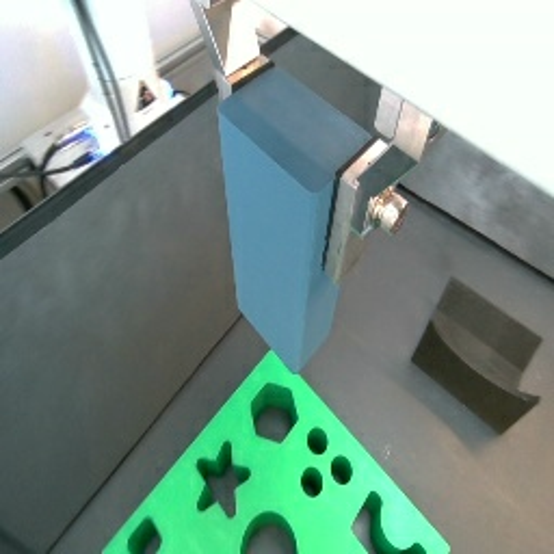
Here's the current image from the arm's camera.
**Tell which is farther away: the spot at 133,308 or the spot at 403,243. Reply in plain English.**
The spot at 403,243, it's more distant.

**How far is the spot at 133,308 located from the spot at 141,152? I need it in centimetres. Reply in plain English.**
My estimate is 14.1 cm.

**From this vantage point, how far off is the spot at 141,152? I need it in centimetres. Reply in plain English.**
It's about 40.8 cm away.

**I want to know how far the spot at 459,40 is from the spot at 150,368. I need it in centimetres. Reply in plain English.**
That's roughly 41.2 cm.

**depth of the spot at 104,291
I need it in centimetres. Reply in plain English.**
Roughly 38.4 cm.

